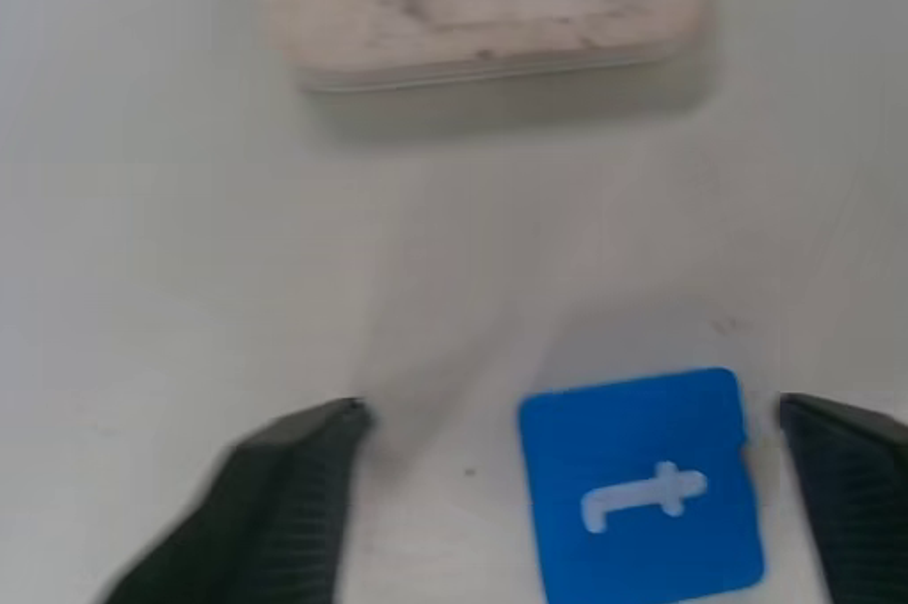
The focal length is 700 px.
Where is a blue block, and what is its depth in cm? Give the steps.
Location: (645, 508)
Edges: (533, 511), (748, 479)
Apparent size = sqrt((748 - 533)^2 + (511 - 479)^2) = 217 px
Physical size ≈ 3.0 cm
Depth = focal length * physical size / apparent size = 700 * 3.0 / 217 = 9.7 cm
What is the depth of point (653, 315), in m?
0.105
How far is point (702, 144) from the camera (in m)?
0.104
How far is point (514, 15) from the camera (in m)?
0.090
